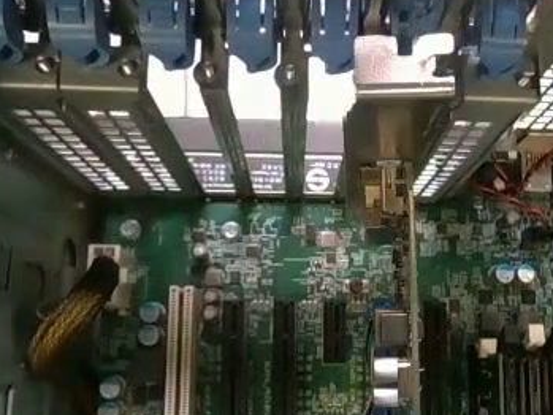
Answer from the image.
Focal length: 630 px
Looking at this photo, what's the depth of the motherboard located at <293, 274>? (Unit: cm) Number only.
26.1

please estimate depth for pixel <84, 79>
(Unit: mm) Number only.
164

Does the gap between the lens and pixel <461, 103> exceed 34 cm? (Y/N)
N

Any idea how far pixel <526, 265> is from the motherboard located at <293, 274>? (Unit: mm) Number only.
97

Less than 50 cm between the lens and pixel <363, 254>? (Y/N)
Y

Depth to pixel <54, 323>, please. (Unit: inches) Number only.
7.5

